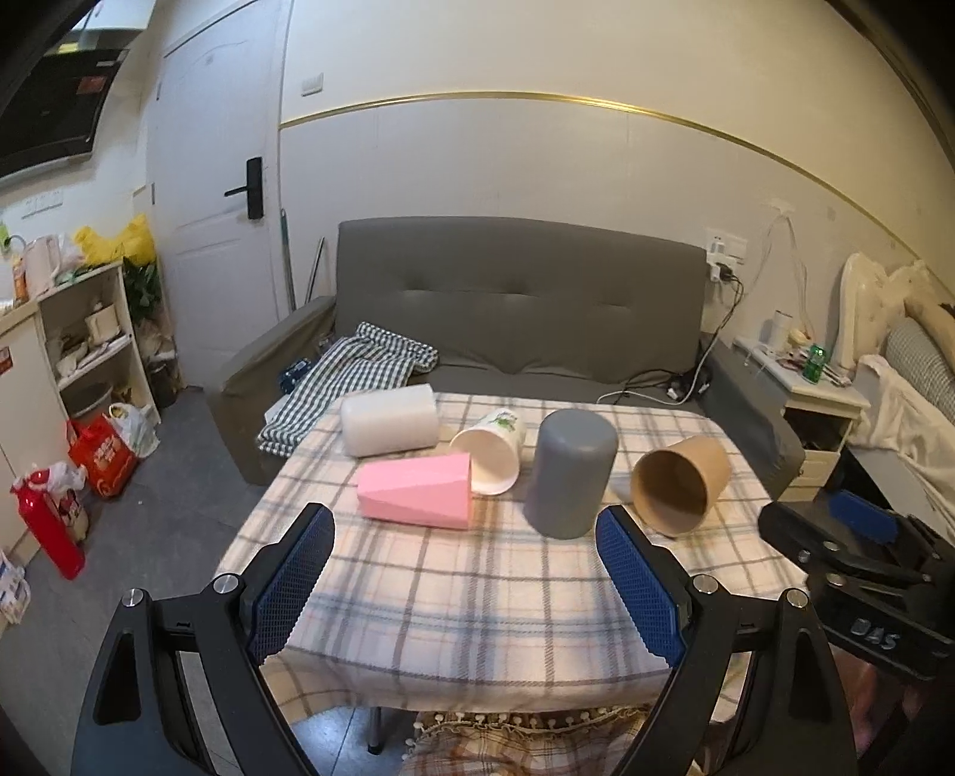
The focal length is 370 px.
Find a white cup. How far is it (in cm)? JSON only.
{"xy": [495, 440], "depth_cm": 33.6}
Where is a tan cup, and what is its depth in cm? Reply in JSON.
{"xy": [678, 480], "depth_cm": 35.3}
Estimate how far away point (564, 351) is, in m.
1.032
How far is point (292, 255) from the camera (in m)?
1.187
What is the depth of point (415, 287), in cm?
104.9
